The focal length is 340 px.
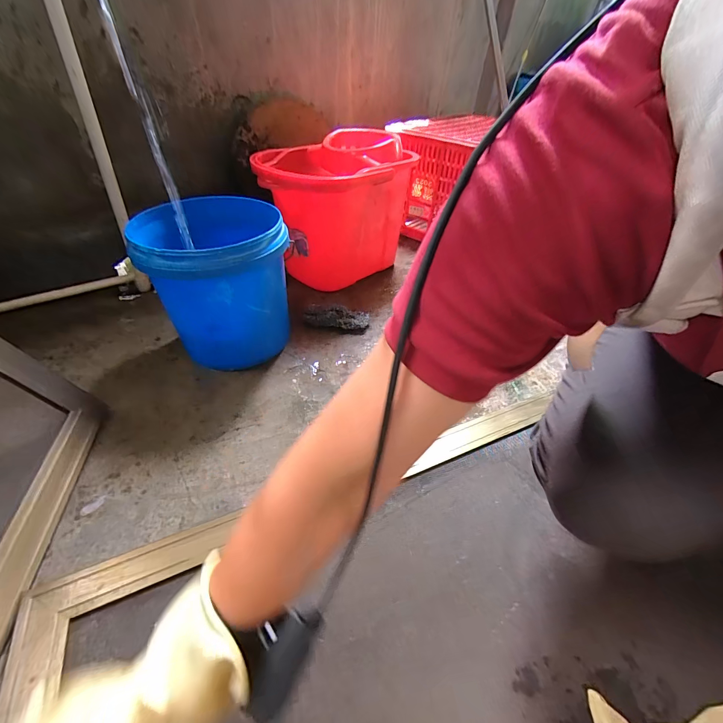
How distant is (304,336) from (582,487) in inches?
24.76

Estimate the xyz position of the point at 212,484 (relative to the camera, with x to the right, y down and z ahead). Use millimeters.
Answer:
(-224, 185, 508)

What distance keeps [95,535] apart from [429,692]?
446 millimetres

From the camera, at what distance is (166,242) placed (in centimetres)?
65.1

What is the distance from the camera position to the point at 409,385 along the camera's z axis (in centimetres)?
19.7

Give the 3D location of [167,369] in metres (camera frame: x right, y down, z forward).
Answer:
(-0.402, 0.016, 0.700)

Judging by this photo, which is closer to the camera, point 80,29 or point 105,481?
point 105,481

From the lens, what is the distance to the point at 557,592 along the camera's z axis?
1.391 ft

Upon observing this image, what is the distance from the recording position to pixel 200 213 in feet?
2.315

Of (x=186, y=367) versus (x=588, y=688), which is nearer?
(x=588, y=688)

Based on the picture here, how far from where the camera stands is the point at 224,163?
3.598ft

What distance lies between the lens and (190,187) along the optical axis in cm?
116.4

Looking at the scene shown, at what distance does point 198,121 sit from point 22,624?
3.442 ft

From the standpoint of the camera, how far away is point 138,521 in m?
0.459

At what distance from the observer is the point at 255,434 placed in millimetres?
586

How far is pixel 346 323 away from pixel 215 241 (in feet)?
1.123

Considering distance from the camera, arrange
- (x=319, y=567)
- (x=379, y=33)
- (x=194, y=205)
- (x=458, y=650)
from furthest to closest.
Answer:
(x=379, y=33) → (x=194, y=205) → (x=458, y=650) → (x=319, y=567)

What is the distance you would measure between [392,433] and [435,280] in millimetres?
95

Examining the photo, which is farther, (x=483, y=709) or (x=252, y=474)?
(x=252, y=474)

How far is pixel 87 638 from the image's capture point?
35.5cm

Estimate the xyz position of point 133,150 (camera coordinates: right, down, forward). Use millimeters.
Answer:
(-615, -571, 913)

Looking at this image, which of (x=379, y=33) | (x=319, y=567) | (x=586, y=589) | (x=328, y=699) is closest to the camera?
(x=319, y=567)

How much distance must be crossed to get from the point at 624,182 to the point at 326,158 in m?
0.928
